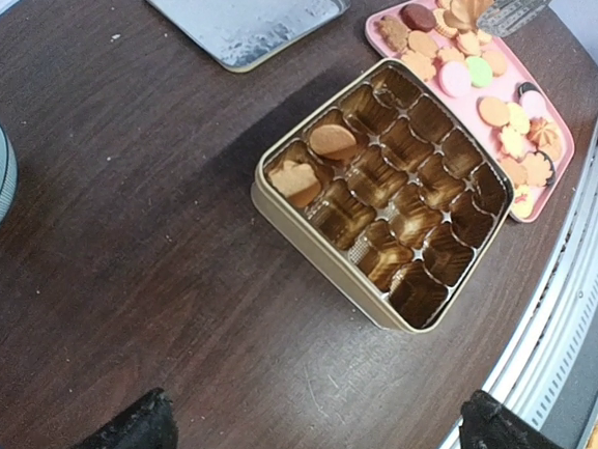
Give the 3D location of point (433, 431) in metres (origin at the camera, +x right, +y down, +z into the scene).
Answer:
(0.130, 0.201, 0.281)

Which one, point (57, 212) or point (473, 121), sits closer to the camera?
point (57, 212)

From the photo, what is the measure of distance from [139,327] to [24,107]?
0.248 m

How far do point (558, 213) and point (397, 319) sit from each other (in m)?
0.315

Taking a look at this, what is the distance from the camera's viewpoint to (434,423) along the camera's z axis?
0.283 meters

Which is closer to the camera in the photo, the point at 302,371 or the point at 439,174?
the point at 302,371

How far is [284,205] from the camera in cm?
23.9

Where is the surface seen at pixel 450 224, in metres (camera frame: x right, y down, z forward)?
(0.125, -0.001, 0.270)

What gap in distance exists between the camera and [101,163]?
10.66 inches

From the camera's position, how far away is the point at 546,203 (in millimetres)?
373

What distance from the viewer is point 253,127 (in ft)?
1.007

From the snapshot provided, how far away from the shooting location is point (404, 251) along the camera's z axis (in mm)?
275

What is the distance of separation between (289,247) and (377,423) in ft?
0.584

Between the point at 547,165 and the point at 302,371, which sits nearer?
the point at 302,371

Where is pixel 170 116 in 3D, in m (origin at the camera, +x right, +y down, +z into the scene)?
(-0.117, -0.098, 0.293)

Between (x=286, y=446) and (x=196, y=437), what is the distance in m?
0.076

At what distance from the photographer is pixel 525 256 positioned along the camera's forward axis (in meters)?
0.347

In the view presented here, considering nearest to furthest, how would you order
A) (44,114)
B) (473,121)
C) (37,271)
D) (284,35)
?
(37,271)
(44,114)
(284,35)
(473,121)

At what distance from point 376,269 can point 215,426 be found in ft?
0.627

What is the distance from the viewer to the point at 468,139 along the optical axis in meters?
0.294

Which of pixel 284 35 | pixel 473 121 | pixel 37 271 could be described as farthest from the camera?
pixel 473 121

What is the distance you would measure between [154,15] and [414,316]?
0.395 m

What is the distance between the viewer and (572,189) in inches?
15.54
